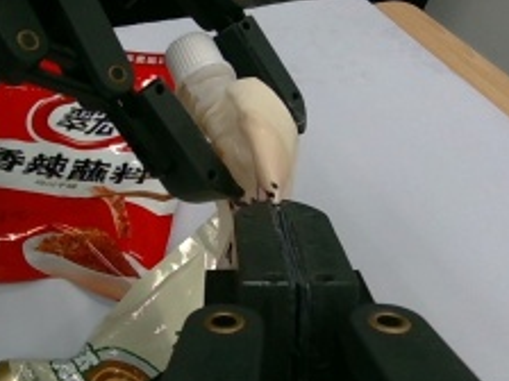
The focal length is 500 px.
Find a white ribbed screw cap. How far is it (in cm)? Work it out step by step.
Pixel: (192, 51)
Edge pixels: (169, 63), (215, 44)
Size in the image = √((215 − 169)² + (63 − 44)²) = 50 px
Physical size ≈ 1.7 cm
Depth = focal length × physical size / size in the image = 500 × 1.7 / 50 = 17.0 cm
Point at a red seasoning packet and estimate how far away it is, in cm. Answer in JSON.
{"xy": [48, 205], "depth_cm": 29.1}
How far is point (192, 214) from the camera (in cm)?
32.7
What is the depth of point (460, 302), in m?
0.30
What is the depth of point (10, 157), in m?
0.33
